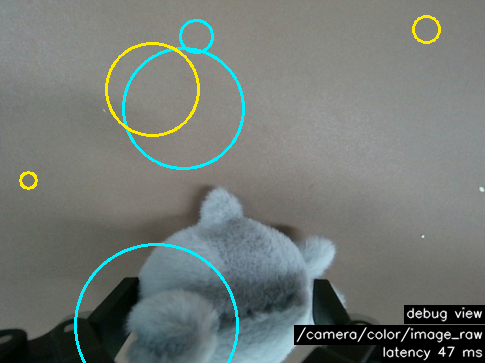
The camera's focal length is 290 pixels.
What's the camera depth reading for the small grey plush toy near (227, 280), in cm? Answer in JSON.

{"answer_cm": 12.8}

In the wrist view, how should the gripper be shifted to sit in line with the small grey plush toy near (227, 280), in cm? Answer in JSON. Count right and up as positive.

{"right_cm": 0.3, "up_cm": 2.3}

